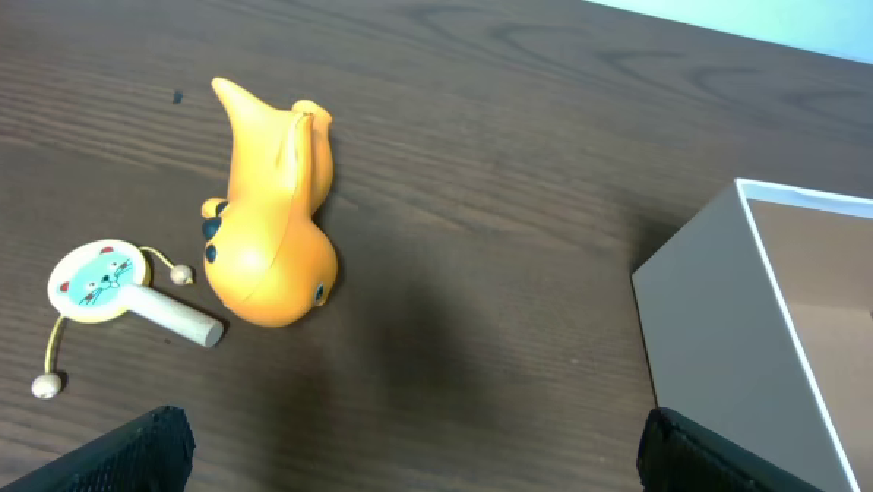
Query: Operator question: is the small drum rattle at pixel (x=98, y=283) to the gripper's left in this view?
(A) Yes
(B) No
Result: A
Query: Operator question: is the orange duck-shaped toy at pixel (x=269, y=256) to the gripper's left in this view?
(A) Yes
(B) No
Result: A
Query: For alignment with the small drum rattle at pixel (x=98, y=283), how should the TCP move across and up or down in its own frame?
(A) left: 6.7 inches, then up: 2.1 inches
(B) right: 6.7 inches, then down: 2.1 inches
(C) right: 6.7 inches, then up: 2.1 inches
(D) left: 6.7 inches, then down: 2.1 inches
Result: D
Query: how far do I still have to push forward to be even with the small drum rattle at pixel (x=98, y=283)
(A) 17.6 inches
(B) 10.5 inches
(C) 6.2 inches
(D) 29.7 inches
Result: C
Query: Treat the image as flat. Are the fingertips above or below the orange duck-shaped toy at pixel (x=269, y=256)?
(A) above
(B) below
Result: B
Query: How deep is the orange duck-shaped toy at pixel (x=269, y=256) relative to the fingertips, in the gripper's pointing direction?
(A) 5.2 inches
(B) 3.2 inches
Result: A
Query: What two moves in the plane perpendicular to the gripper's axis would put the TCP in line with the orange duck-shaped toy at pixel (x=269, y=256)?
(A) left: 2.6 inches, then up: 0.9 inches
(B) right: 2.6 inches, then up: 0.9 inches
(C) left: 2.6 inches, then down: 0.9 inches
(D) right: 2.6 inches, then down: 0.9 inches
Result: C
